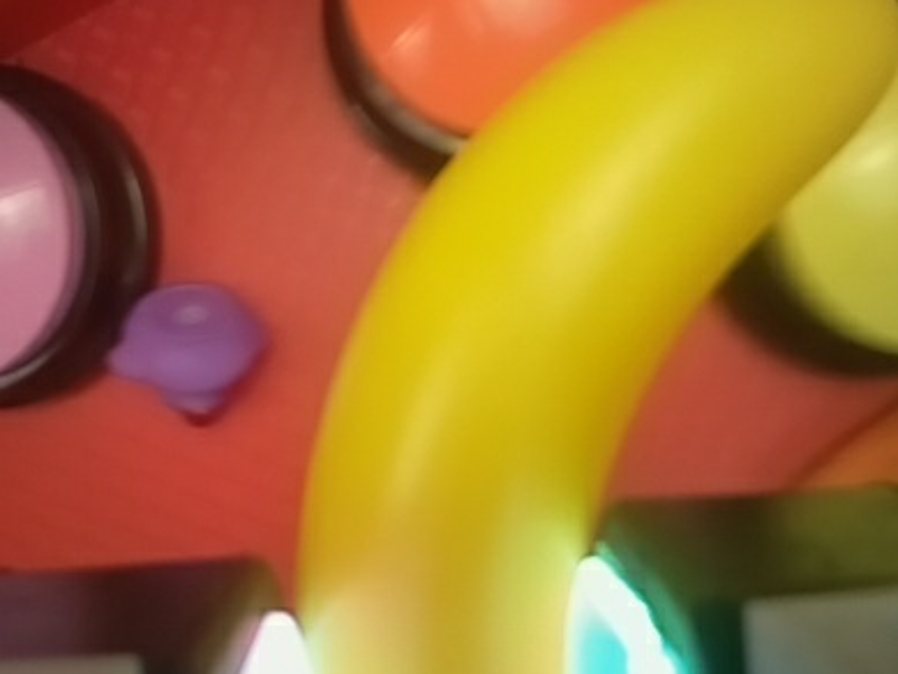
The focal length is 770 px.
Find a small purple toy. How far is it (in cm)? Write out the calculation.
Position in the image: (190, 340)
Edges: (160, 391), (222, 289)
Size in pixels = √((222 - 160)² + (391 - 289)²) = 119 px
Physical size ≈ 2.8 cm
Depth = focal length · physical size / size in pixels = 770 · 2.8 / 119 = 18.1 cm
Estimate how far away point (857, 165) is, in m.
0.154
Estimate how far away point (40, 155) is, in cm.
15.9
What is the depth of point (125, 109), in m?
0.188
